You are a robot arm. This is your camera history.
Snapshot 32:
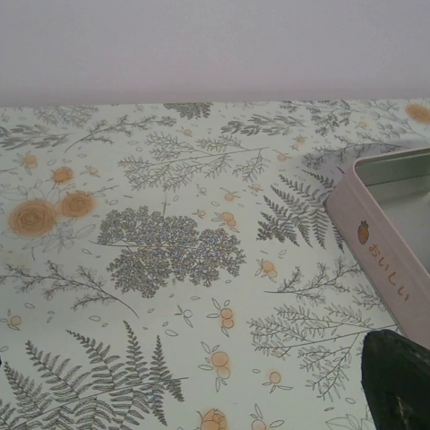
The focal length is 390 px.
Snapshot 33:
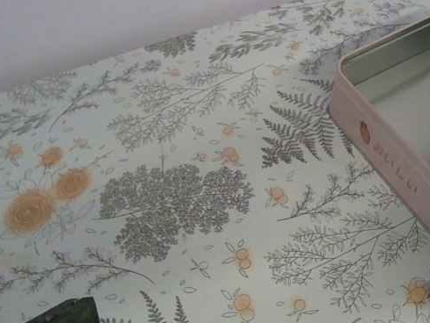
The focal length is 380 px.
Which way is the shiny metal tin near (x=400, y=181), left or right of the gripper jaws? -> right
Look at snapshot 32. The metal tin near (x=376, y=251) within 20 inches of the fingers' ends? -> yes
